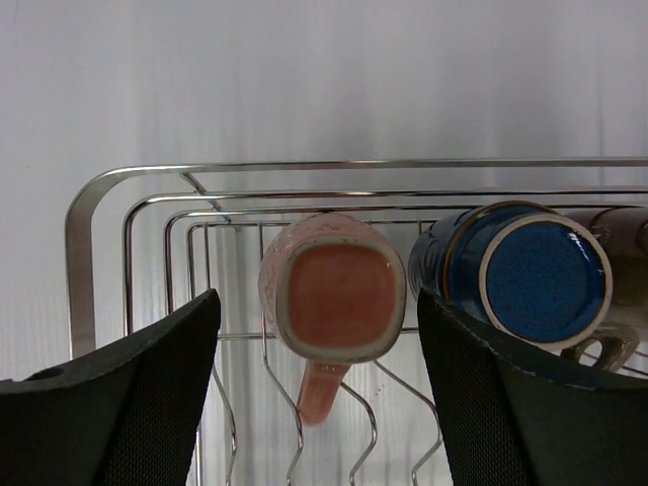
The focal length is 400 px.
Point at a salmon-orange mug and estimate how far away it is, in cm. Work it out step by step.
Location: (331, 277)
Edges: (276, 333), (405, 288)
Size in the image = sqrt((405 - 276)^2 + (333 - 288)^2) = 137 px
Actual size ≈ 4.5 cm
Distance from the camera = focal length * actual size / size in the image = 400 * 4.5 / 137 = 13.1 cm
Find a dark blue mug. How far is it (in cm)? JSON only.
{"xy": [513, 263], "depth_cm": 14.4}
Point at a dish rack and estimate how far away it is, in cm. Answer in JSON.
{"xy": [210, 238], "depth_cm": 24.0}
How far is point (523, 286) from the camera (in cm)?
14.5
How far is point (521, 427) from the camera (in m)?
0.07
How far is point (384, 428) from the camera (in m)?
0.25
